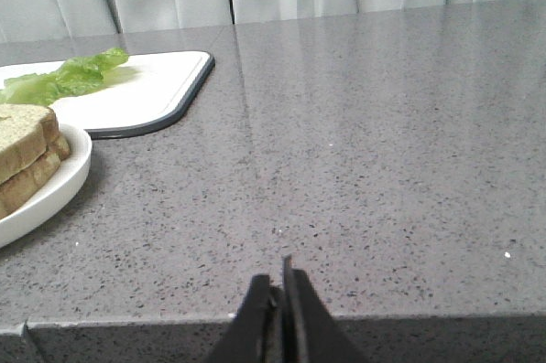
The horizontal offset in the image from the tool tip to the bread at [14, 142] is 167 mm to the left.
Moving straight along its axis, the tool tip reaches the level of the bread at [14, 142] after 179 mm.
